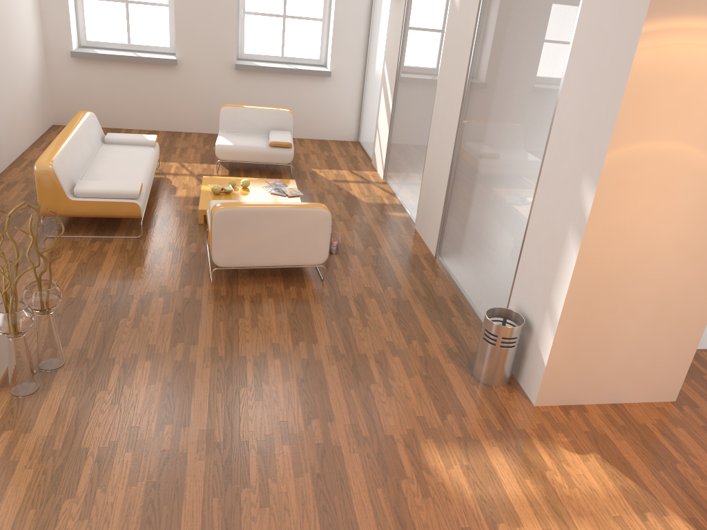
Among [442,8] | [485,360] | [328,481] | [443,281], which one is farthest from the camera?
[442,8]

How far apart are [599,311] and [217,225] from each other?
268cm

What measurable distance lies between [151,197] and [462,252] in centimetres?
330

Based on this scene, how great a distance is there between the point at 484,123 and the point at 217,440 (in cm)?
300

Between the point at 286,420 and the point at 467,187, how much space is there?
251 cm

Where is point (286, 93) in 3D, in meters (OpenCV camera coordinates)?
(-0.96, -2.45, 8.76)

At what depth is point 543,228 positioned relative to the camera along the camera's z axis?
3.72 meters

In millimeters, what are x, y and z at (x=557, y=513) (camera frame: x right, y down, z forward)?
(1013, 1232, 3039)

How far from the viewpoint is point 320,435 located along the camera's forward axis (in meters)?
3.37

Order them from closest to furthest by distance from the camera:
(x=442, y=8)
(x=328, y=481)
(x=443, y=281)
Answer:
(x=328, y=481) < (x=443, y=281) < (x=442, y=8)

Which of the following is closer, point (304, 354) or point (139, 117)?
point (304, 354)

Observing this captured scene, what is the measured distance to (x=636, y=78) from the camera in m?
2.95

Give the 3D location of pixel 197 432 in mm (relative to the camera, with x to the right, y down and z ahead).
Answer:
(-842, 902, 3297)

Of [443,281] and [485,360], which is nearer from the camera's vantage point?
[485,360]

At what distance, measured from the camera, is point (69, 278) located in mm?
4652

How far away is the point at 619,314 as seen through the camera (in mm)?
3591

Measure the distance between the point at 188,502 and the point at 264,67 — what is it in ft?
22.4

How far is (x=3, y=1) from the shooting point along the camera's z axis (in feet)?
21.4

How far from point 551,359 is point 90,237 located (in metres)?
3.93

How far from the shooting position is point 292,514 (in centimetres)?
287

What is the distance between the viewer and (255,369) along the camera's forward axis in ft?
12.6

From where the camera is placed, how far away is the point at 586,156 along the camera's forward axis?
3.28 metres

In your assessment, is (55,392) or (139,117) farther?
(139,117)
